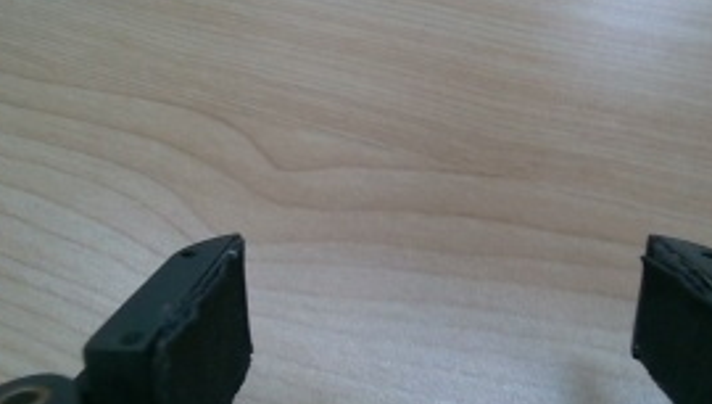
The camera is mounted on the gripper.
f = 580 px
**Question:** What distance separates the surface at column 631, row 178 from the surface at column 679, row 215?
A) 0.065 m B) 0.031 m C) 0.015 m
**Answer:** C

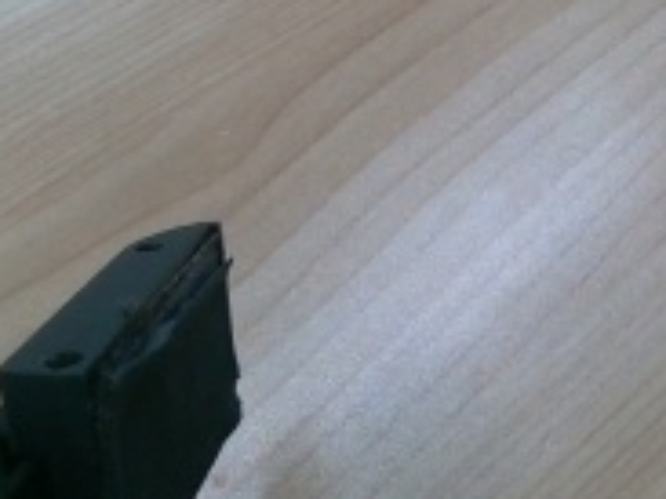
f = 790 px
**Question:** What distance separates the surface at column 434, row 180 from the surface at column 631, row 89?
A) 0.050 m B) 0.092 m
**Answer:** A

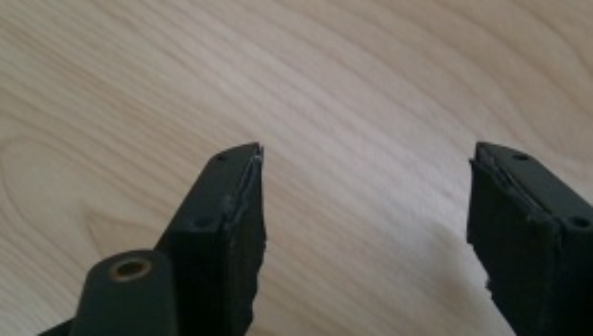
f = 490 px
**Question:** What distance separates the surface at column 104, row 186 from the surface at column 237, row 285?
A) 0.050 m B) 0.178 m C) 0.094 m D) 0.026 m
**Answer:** C

